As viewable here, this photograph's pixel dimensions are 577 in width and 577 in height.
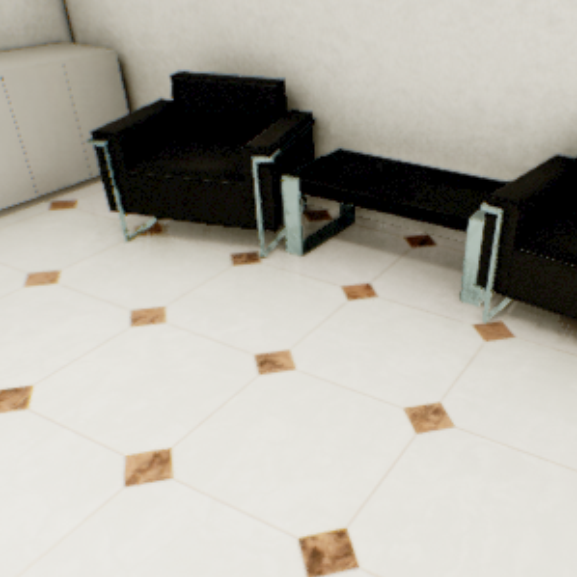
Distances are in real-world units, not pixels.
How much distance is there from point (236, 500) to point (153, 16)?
356cm

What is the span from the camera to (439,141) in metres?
3.65

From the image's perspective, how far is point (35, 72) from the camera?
4315 millimetres

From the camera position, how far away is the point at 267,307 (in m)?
3.18

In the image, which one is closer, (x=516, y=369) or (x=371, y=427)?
(x=371, y=427)

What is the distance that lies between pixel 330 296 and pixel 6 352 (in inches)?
59.4

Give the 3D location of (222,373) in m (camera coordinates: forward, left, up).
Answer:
(2.71, 0.26, -0.38)

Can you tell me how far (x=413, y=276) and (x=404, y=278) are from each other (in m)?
0.06

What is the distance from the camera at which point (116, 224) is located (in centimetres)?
417

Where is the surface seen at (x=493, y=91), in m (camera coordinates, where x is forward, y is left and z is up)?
(3.35, -1.11, 1.03)

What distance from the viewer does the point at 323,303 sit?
3.19 metres

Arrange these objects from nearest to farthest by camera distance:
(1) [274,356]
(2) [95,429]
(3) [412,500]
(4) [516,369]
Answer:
(3) [412,500]
(2) [95,429]
(4) [516,369]
(1) [274,356]

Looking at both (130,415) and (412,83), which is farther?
(412,83)

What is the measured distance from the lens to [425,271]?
11.3 feet

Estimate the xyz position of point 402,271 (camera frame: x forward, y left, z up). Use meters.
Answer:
(3.47, -0.66, 0.08)

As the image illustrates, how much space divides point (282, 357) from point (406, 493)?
3.13 feet

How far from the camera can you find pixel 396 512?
1.94 meters

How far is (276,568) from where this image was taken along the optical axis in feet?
5.90

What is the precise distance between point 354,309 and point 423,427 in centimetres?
94

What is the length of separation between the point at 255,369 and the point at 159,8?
112 inches

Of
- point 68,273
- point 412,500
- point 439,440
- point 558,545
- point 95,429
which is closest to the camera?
point 558,545

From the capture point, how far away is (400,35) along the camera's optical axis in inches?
140

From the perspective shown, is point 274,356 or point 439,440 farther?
point 274,356
